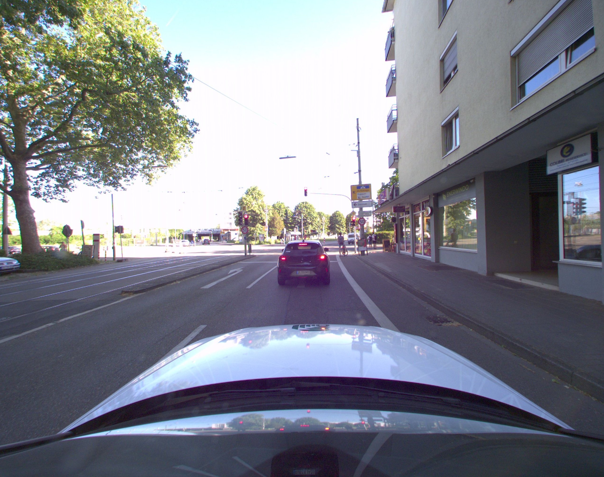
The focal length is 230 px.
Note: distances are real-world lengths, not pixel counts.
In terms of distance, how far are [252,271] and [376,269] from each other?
18.3 ft

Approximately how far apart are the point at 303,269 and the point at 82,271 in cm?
1357

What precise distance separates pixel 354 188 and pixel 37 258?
67.8 feet

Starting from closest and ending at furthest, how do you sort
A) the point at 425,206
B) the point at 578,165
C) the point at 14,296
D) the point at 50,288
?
the point at 578,165 → the point at 14,296 → the point at 50,288 → the point at 425,206

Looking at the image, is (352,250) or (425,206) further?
(352,250)

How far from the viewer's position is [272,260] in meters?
15.7

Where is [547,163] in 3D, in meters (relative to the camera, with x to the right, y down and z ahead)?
(5.32, -1.60, 4.81)

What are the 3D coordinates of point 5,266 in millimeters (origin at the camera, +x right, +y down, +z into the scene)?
(-14769, 1378, 11836)

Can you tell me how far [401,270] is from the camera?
8804 millimetres

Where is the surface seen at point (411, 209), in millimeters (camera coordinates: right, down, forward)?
(6533, -1697, 13454)

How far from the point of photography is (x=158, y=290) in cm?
688

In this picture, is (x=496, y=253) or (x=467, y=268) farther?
(x=467, y=268)

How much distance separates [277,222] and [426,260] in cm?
5781

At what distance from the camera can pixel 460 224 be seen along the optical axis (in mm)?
9510

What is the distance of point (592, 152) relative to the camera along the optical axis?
3945mm

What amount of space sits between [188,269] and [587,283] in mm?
13694

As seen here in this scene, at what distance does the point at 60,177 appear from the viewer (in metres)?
17.3

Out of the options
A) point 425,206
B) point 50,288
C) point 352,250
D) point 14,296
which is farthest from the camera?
point 352,250

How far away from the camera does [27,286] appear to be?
27.4 ft

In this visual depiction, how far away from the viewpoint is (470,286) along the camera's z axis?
18.8ft

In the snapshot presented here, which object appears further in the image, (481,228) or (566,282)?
(481,228)

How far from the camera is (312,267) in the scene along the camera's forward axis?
7025 millimetres

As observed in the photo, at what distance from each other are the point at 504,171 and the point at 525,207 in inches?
47.9
